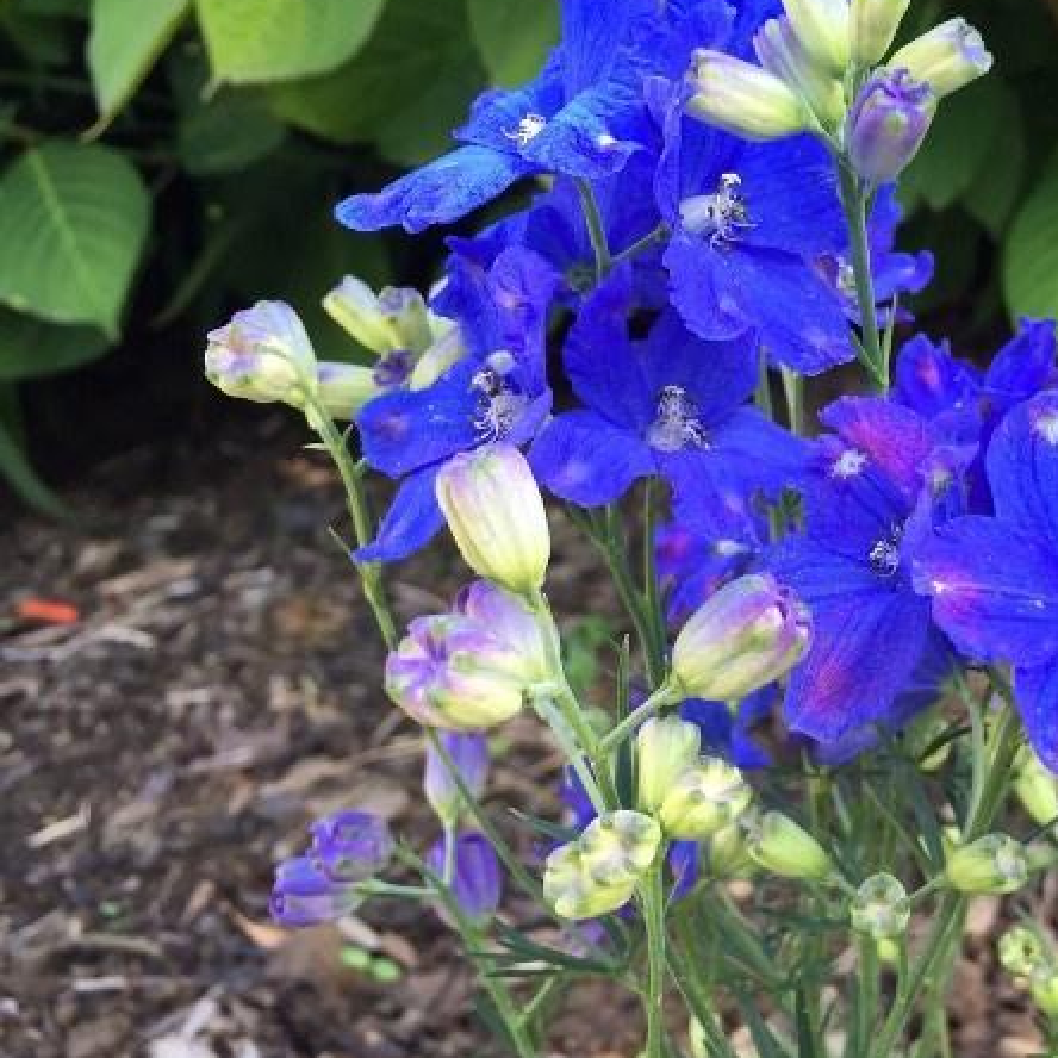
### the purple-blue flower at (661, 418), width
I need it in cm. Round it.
roughly 3 centimetres

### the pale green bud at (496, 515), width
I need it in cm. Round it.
roughly 1 centimetre

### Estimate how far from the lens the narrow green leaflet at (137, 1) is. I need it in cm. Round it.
roughly 74 centimetres

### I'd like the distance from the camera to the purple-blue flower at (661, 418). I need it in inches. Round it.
roughly 14 inches

